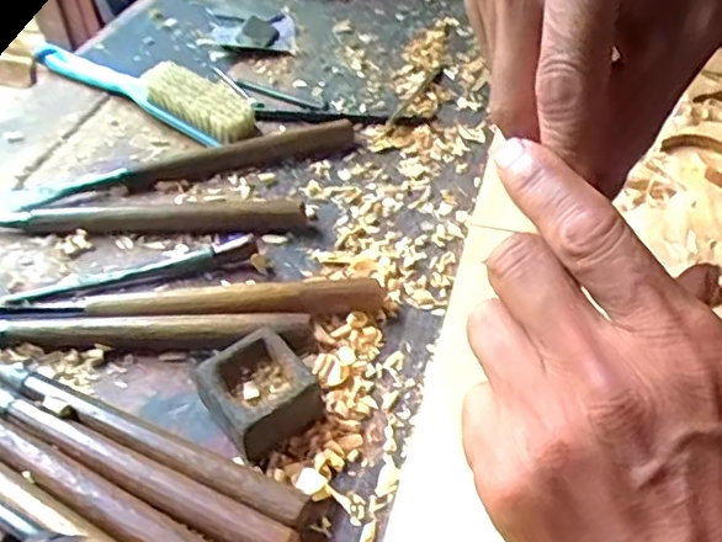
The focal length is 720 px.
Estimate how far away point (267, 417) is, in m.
0.33
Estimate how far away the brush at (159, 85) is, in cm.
53.6
